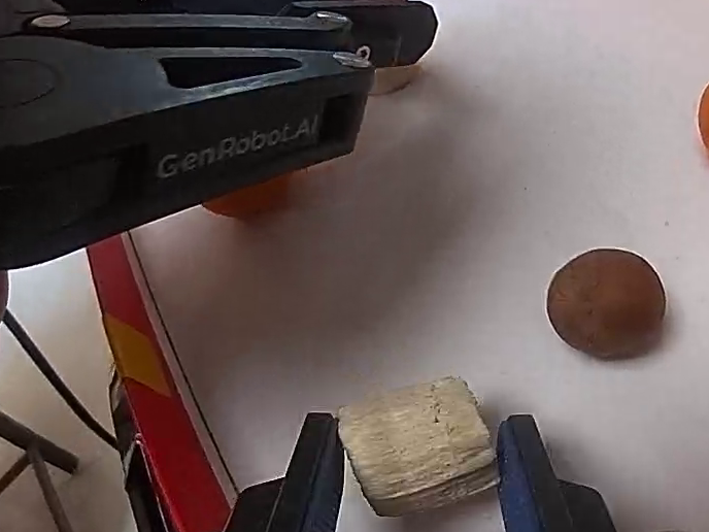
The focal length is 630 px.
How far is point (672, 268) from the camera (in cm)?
14.7
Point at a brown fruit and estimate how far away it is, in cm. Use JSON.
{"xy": [603, 294], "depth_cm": 12.6}
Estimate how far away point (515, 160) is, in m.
0.18
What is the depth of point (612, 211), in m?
0.16
